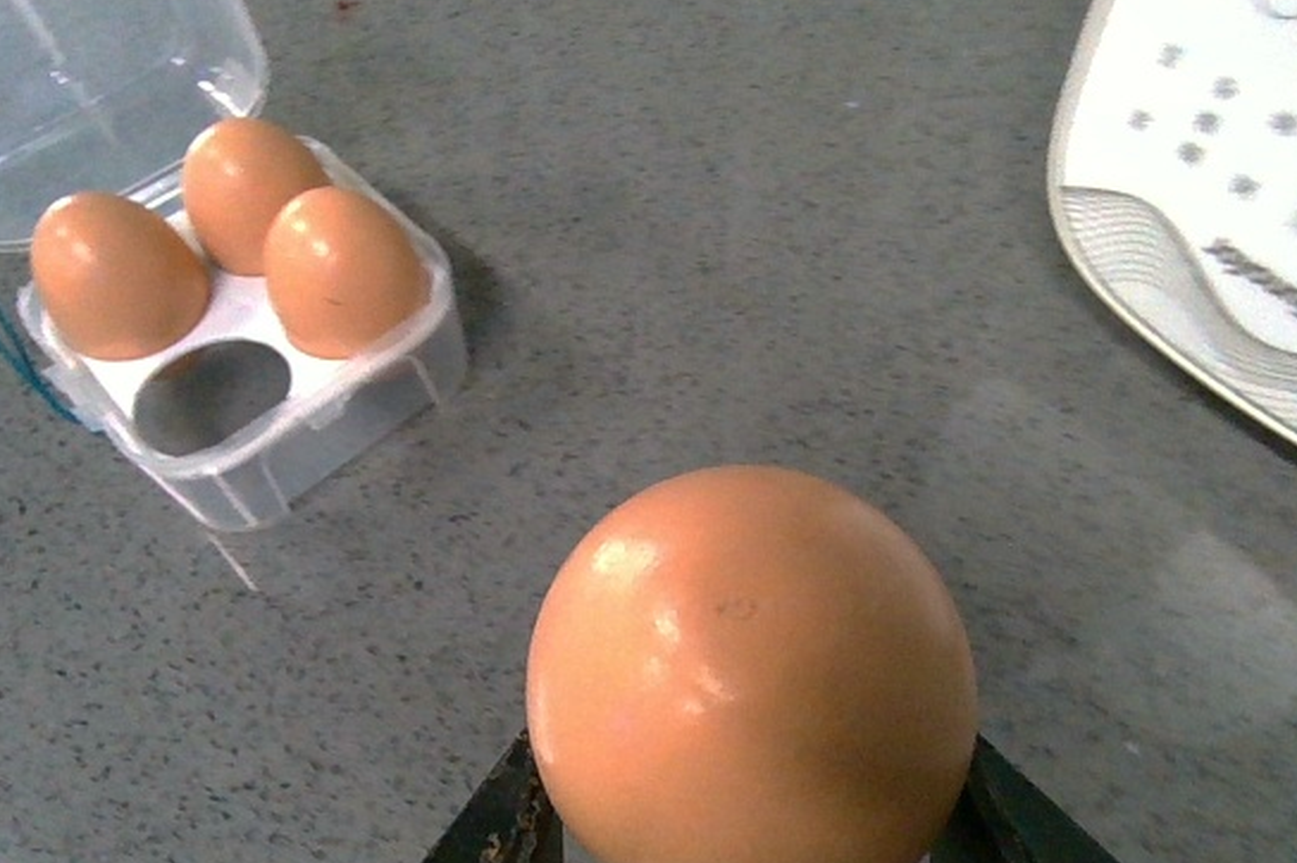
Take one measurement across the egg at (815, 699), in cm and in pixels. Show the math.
Real span ≈ 4.0 cm
Edges: (528, 699), (976, 699)
Apparent span = 976 - 528 = 448 px
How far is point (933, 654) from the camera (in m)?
0.08
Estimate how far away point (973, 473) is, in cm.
26.5
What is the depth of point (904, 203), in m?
0.32
